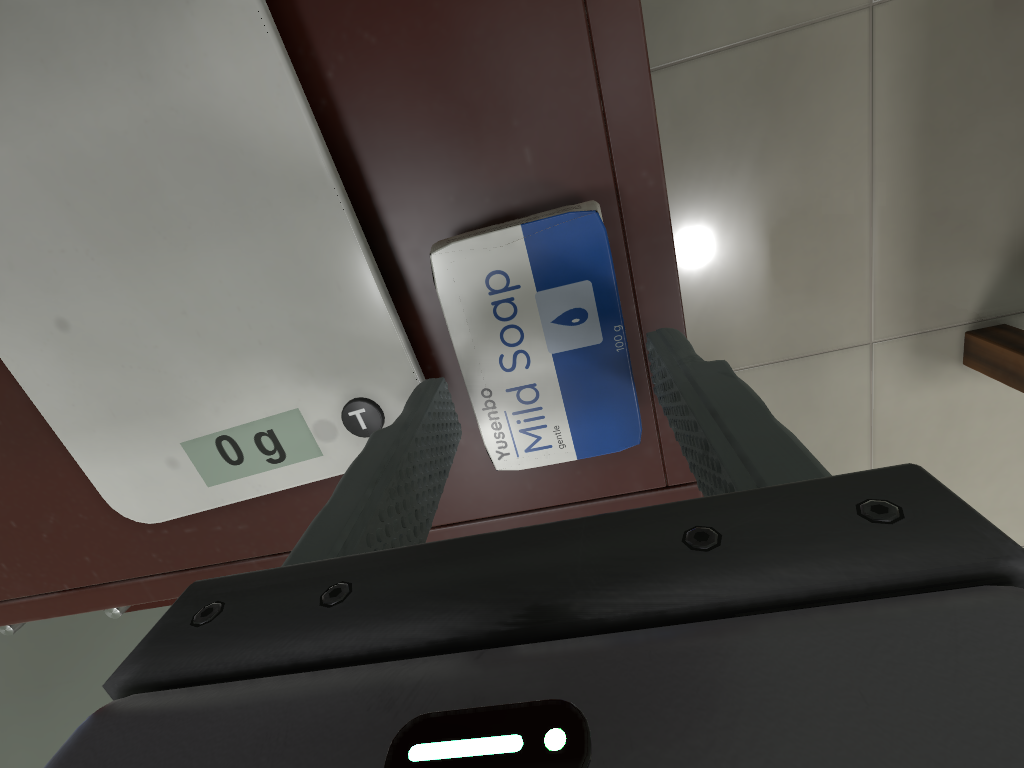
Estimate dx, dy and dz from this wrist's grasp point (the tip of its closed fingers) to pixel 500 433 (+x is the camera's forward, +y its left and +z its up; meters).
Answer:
(0.011, 0.018, -0.018)

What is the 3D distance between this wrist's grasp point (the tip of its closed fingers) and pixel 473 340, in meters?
0.032

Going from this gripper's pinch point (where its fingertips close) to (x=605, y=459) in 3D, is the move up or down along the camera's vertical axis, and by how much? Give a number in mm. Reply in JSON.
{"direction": "down", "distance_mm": 34}

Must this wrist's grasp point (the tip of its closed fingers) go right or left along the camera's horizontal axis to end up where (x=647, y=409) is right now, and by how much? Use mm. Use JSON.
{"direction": "right", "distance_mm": 46}

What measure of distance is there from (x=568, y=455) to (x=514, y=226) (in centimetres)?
8.8

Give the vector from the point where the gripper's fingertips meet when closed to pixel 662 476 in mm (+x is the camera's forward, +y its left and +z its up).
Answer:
(53, -56, -42)

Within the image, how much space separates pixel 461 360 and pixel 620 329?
0.057 metres

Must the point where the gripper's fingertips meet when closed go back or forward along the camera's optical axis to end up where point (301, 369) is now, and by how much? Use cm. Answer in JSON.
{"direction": "forward", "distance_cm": 2.4}

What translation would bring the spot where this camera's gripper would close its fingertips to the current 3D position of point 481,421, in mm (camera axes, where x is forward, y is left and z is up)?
(10, 25, -14)

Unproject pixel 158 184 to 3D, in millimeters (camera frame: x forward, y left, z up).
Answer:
(185, 127, 72)

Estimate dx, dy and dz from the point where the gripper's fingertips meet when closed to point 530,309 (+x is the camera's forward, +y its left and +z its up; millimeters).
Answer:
(-8, 7, 26)

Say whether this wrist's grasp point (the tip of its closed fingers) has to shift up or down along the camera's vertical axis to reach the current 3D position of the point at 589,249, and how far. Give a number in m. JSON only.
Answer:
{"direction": "up", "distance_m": 0.044}

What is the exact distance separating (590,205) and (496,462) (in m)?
0.101

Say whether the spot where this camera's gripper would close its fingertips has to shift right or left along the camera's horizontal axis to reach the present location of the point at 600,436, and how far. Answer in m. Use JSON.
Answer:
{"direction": "right", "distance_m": 0.020}

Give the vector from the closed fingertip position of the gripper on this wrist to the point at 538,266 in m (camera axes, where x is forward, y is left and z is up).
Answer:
(-0.014, 0.005, 0.040)

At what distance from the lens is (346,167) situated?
195 millimetres

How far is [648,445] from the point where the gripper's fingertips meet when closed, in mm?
72

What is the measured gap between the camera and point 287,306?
0.199 metres

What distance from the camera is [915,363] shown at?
1079 millimetres

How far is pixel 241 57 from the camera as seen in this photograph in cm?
16.8
